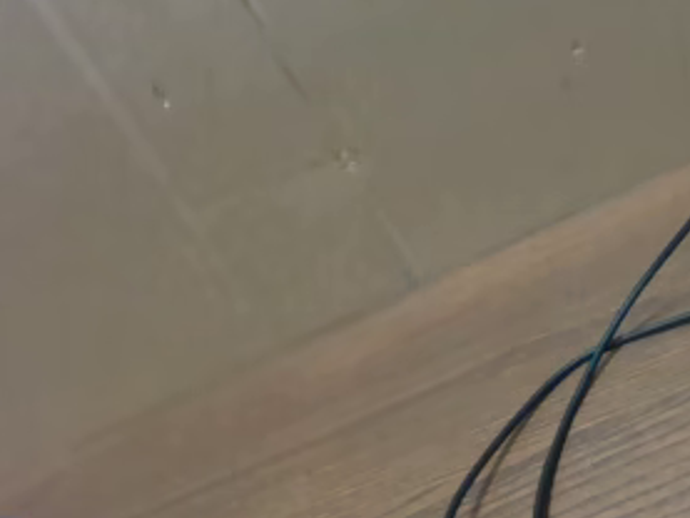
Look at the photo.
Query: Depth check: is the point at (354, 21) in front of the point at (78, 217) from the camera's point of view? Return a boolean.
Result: true
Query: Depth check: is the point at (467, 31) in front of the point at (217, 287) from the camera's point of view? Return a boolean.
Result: true
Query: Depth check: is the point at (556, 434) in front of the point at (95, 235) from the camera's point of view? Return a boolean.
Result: true
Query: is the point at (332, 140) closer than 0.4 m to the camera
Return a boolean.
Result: false
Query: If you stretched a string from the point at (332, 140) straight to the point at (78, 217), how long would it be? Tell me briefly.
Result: Somewhere around 0.229 m.
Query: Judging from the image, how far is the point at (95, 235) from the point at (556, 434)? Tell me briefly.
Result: Estimated: 0.454 m.
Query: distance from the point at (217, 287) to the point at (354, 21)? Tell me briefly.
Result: Looks like 0.257 m.
